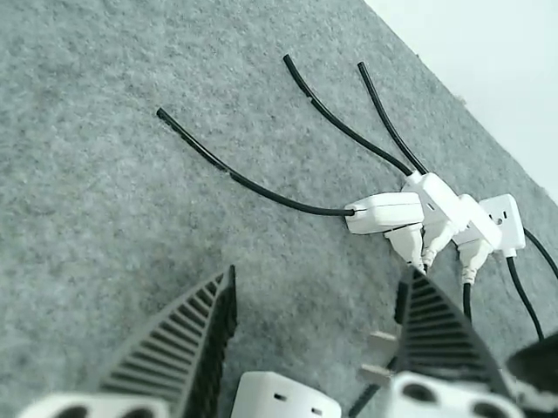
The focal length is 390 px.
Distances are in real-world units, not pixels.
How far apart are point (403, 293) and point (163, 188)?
0.124 meters

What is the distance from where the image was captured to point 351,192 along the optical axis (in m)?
0.275

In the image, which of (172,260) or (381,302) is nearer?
(172,260)

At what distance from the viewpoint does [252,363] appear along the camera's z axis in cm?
18.4

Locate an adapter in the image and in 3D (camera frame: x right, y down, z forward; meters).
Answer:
(489, 222), at (0.171, 0.010, 0.317)

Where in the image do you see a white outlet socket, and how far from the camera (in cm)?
[275,397], 16.3 cm

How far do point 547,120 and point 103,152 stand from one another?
18.59 inches

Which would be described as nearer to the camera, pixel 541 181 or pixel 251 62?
pixel 251 62

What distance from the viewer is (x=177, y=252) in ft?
0.596

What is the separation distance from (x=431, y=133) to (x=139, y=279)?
1.029ft

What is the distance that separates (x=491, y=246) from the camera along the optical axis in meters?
0.312

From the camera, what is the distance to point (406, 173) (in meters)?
0.301

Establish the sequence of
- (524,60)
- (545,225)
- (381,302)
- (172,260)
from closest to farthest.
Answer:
(172,260) < (381,302) < (524,60) < (545,225)

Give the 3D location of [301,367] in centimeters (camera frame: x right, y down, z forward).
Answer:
(1.2, 8.0, 20.0)

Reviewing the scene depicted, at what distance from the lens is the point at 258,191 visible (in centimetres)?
21.7

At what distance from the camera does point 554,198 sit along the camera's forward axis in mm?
519

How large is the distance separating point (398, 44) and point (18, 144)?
14.53 inches

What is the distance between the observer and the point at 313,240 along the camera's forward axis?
234 mm

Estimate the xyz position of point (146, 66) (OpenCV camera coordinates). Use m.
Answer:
(-0.069, -0.075, 0.208)
